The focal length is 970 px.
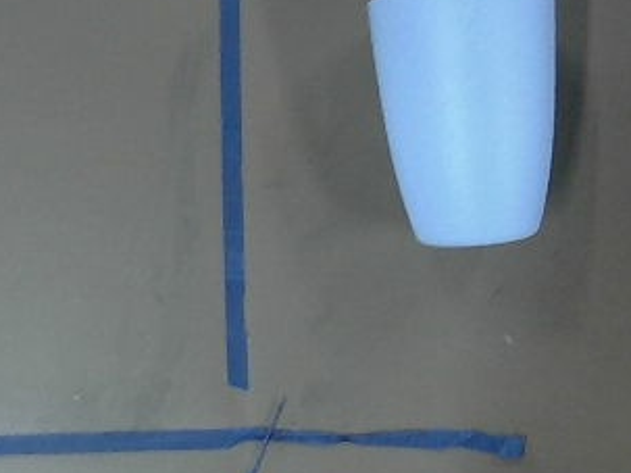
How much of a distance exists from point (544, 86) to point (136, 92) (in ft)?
0.608

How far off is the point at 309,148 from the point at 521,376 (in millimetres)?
147

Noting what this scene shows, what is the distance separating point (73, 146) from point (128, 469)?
156mm

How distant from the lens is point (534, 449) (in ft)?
1.520

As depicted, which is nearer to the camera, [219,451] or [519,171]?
[519,171]

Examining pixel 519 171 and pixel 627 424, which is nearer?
pixel 519 171

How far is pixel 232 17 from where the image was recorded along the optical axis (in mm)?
459

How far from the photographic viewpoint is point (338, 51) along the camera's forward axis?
1.515ft

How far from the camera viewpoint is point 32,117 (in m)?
0.453

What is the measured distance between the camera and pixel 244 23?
0.459 metres

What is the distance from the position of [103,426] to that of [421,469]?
153mm

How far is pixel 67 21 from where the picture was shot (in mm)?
455

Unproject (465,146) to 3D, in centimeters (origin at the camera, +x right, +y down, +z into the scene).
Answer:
(6.1, -3.6, 39.9)

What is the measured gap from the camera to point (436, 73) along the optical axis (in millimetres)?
396

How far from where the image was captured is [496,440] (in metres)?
0.462

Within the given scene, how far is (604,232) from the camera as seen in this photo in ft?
1.533

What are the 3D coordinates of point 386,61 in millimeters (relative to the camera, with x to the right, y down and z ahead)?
(29, -73, 410)

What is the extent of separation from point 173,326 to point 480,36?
0.191 metres

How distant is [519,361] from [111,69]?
0.238 metres

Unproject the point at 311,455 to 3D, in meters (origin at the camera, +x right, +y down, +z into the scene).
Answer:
(-0.002, 0.104, 0.458)
